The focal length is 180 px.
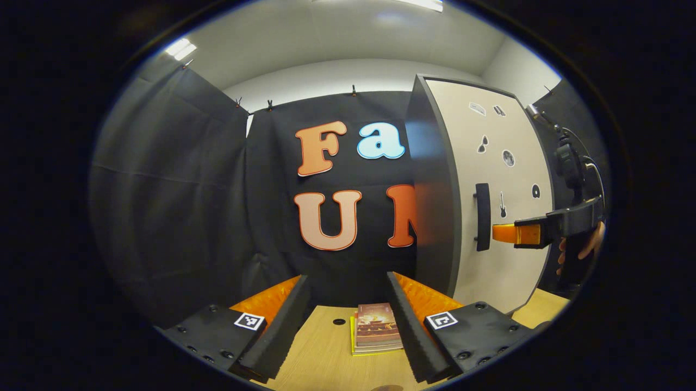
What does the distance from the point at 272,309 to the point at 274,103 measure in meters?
1.401

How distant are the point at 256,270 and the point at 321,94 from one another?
1.334 meters

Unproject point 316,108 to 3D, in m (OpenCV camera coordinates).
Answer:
(-0.187, -0.621, 0.915)

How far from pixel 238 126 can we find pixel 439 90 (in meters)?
1.009

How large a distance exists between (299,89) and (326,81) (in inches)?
9.38

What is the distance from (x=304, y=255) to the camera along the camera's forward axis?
817mm

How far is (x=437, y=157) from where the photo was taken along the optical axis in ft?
1.215

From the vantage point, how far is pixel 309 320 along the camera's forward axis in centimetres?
58.9

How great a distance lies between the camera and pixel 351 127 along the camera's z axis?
84.8cm

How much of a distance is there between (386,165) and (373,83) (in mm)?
912

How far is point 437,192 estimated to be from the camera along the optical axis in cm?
39.8

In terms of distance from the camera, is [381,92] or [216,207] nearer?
[216,207]

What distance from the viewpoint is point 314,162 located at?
84.6 centimetres

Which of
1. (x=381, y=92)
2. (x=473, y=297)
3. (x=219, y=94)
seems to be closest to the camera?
(x=473, y=297)

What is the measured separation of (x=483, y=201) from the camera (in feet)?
0.861

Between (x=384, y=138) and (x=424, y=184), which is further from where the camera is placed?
(x=384, y=138)

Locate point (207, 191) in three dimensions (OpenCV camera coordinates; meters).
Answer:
(-0.585, -0.030, 0.560)

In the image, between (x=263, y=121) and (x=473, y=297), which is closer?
(x=473, y=297)

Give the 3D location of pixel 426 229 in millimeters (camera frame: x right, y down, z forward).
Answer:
(253, 115, 505)

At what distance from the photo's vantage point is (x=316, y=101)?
0.926 metres

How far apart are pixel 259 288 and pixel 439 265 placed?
0.809m

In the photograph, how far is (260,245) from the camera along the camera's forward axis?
77.8 centimetres

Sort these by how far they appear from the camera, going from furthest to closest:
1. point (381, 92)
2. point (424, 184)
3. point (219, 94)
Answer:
point (381, 92), point (219, 94), point (424, 184)
